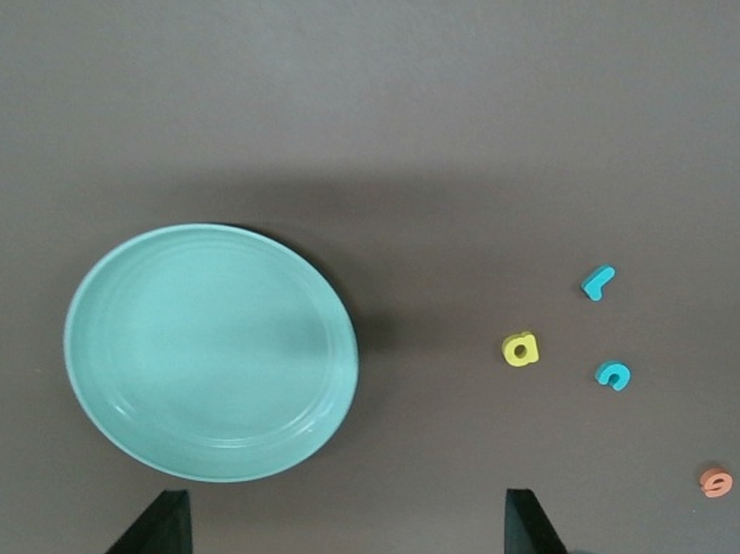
For the TCP to reach the green plate at x=210, y=350, what translation is needed in the TCP frame (inches)? A rough figure will do. Digits only. Positive means right and down and forward.
[-5, 0, 9]
